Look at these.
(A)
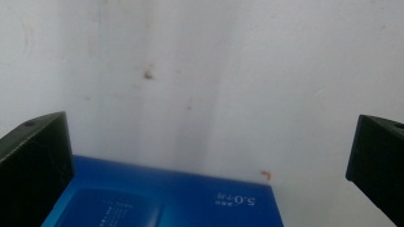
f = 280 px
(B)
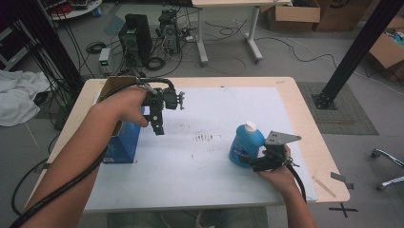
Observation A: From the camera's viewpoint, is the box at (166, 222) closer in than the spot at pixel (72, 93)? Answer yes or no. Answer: Yes.
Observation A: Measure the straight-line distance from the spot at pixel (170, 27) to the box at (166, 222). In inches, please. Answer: Approx. 5.6 in.
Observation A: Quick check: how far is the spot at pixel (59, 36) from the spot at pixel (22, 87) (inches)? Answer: Approx. 2.4 in.
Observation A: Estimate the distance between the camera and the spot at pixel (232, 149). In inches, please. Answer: Approx. 9.8 in.
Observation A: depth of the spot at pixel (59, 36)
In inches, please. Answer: Approx. 8.6 in.
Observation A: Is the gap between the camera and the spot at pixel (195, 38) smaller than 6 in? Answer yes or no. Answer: No.
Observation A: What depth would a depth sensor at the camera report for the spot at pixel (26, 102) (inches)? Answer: Approx. 9.4 in.
